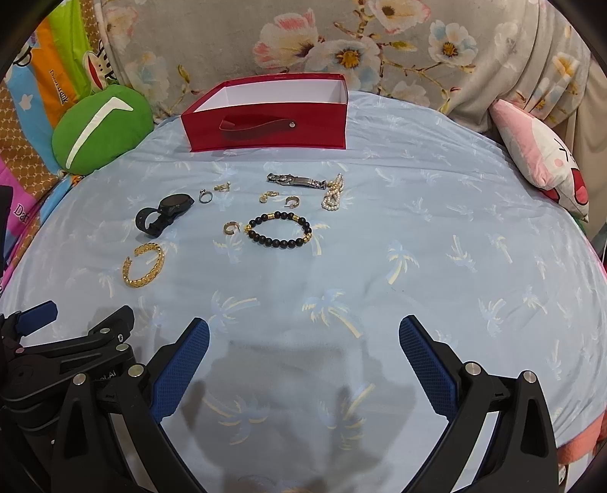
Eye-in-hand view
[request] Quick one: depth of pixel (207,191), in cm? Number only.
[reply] 31.7
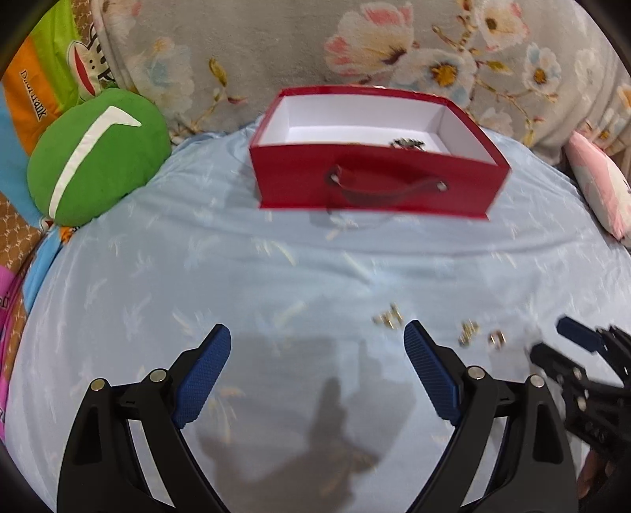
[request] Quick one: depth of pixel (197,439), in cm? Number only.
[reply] 12.8
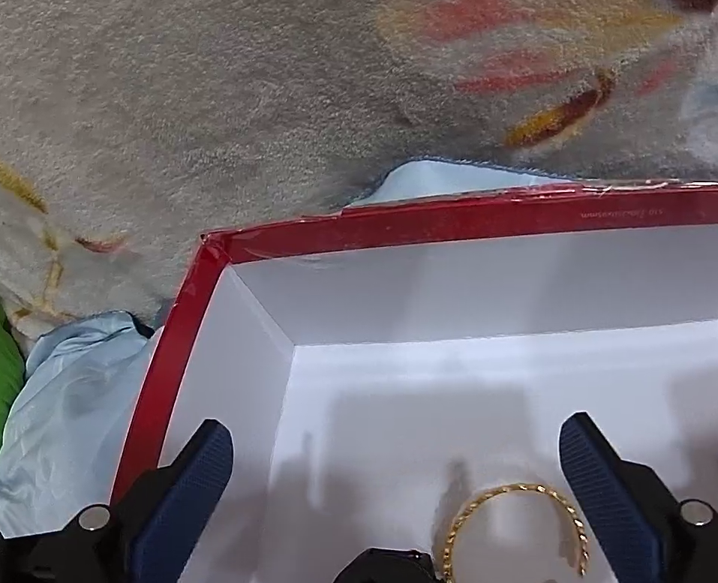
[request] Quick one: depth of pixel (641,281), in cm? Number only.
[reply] 16.3
